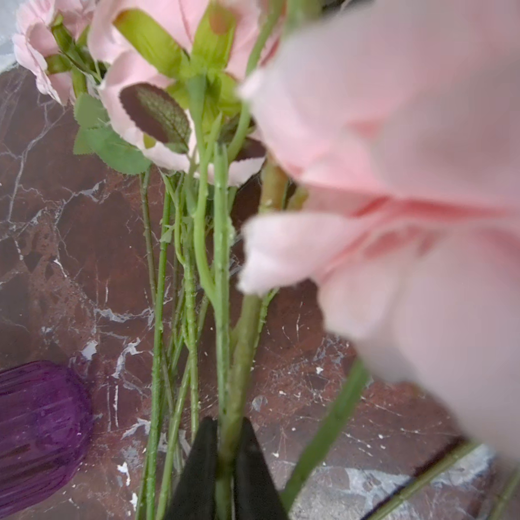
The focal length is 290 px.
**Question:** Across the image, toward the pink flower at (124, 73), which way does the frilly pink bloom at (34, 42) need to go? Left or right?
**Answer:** Right

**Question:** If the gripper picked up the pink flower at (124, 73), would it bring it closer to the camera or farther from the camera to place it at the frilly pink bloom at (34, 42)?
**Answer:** Farther

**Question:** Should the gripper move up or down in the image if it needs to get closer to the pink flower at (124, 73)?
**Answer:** Up

